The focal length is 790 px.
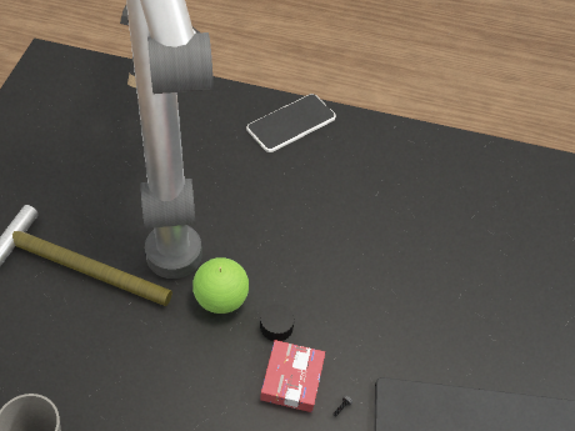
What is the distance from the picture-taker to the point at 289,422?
106.4 centimetres

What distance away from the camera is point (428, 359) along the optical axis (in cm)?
113.5

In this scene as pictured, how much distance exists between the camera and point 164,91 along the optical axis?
3.044 feet

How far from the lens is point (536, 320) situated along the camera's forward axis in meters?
1.185

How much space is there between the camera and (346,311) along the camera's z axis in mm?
1175

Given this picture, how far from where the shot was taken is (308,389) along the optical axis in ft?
3.500

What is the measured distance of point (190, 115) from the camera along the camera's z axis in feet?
4.588

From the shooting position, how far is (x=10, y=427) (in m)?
0.974

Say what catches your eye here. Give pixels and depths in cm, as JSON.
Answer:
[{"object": "phone", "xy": [290, 123], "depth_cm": 138.8}, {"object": "cap", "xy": [276, 322], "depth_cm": 112.7}, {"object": "box", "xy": [293, 376], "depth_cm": 107.7}]
